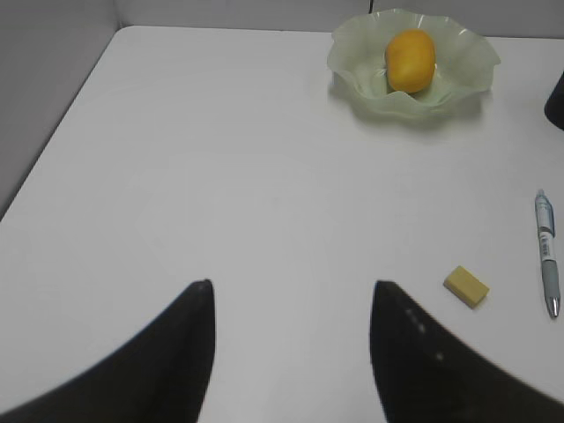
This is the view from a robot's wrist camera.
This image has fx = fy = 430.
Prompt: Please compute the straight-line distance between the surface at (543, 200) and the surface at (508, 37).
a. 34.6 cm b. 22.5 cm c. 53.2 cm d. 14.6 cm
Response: a

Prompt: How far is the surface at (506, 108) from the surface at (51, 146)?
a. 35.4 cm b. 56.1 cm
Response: b

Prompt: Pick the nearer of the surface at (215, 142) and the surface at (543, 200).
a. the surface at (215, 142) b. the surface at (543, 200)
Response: b

